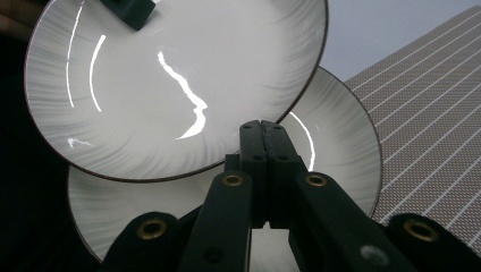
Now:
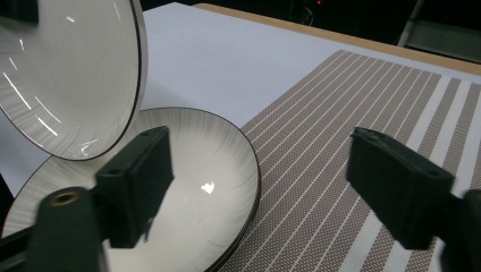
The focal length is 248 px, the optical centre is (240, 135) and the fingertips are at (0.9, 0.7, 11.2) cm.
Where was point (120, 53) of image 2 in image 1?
out of view
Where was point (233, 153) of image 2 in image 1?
[337, 117]
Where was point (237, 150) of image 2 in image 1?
[344, 116]
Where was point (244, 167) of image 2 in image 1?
[356, 140]
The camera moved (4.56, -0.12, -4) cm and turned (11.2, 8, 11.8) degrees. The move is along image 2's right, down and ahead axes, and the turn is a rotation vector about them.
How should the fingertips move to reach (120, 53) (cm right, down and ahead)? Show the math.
Match in image 1: out of view, so can't triangulate
Estimated depth ≈ 17.4 cm
Right of the camera = (x − centre x) × depth / focal length = (120 − 240) × 17.4 / 248 = -8.4 cm
Down from the camera = (y − centre y) × depth / focal length = (53 − 135) × 17.4 / 248 = -5.8 cm
From the fingertips = (right, down, depth) − fingertips = (-8.4, -5.8, 17.4) − (0.9, 0.7, 11.2) = (-9.3, -6.5, 6.2) cm
Between the fingers? no
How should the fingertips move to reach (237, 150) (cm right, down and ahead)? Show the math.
Match in image 1: (344, 116)
Lens distortion: small
Corrected for the turn = (344, 116) rotated by (-11.2, -8, -11.8) degrees = (304, 148)
Parallax in x = 304 − 237 = 67 px
Pixels from centre = 304 − 240 = 64 px
Depth = (focal length × move right − pixels from centre × move ahead) / parallax = (248 × 4.56 − 64 × (-4)) / 67 = (1130.88 − (-256)) / 67 = 1386.88 / 67 = 20.7 cm
Right of the camera = (x − centre x) × depth / focal length = (237 − 240) × 20.7 / 248 = -0.3 cm
Down from the camera = (y − centre y) × depth / focal length = (150 − 135) × 20.7 / 248 = 1.3 cm
From the fingertips = (right, down, depth) − fingertips = (-0.3, 1.3, 20.7) − (0.9, 0.7, 11.2) = (-1.2, 0.6, 9.5) cm
Between the fingers? no
